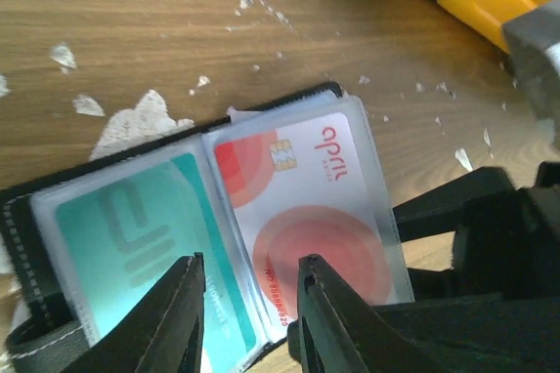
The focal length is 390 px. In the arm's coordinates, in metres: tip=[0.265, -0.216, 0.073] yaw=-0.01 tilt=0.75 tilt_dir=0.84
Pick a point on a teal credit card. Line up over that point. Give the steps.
Teal credit card: pixel (128, 228)
Where the gripper would land: (177, 250)
Offset right in the picture ≈ -0.018 m
Offset up in the picture ≈ 0.009 m
Picture right, in the arm's axes = (cos(yaw), sin(yaw)) = (cos(-0.01), sin(-0.01)) = (1.000, -0.010)
Picture up, in the arm's axes = (-sin(yaw), cos(yaw)) = (0.010, 1.000)
Move = offset right * picture right + offset up * picture up = -0.018 * (1.000, -0.010) + 0.009 * (0.010, 1.000) = (-0.018, 0.009) m
Target = tip + move = (0.265, -0.216) + (-0.018, 0.009) = (0.247, -0.207) m
Length of the move = sqrt((-0.018)^2 + 0.009^2) = 0.02012 m
Lined up before the move (within 0.02 m)? 0.02012 >= 0.02, so no
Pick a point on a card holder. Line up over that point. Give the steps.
Card holder: pixel (46, 344)
Where the gripper would land: (177, 250)
Offset right in the picture ≈ -0.042 m
Offset up in the picture ≈ -0.022 m
Picture right, in the arm's axes = (cos(yaw), sin(yaw)) = (cos(-0.01), sin(-0.01)) = (1.000, -0.010)
Picture up, in the arm's axes = (-sin(yaw), cos(yaw)) = (0.010, 1.000)
Move = offset right * picture right + offset up * picture up = -0.042 * (1.000, -0.010) + (-0.022) * (0.010, 1.000) = (-0.042, -0.022) m
Target = tip + move = (0.265, -0.216) + (-0.042, -0.022) = (0.223, -0.238) m
Length of the move = sqrt((-0.042)^2 + (-0.022)^2) = 0.047 m
Lined up before the move (within 0.02 m)? 0.047 >= 0.02, so no
